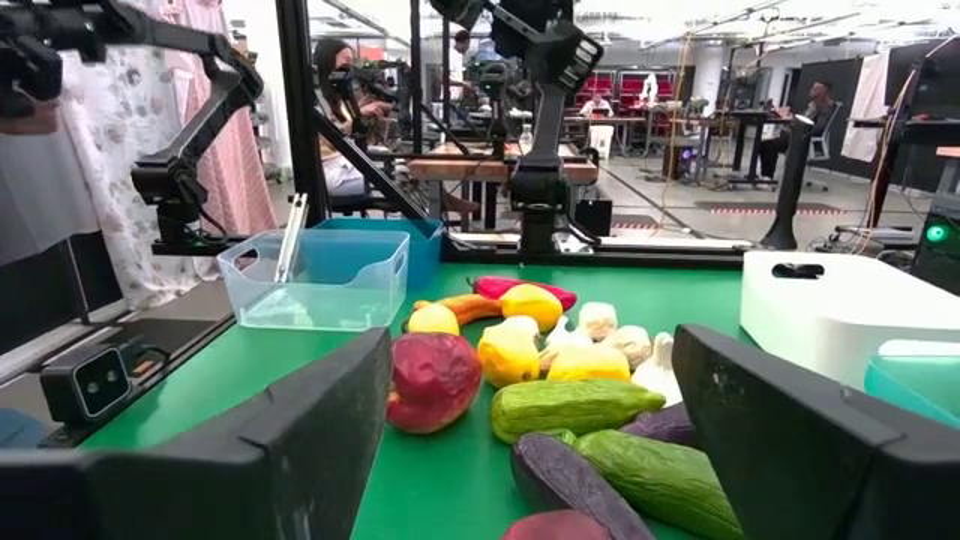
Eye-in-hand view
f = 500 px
Operator: Quick one: gripper-relative move to the cucumber seen at <537, 405>, all three components? Give it in centimetres. Round it.
Robot: 3 cm right; 16 cm down; 21 cm forward
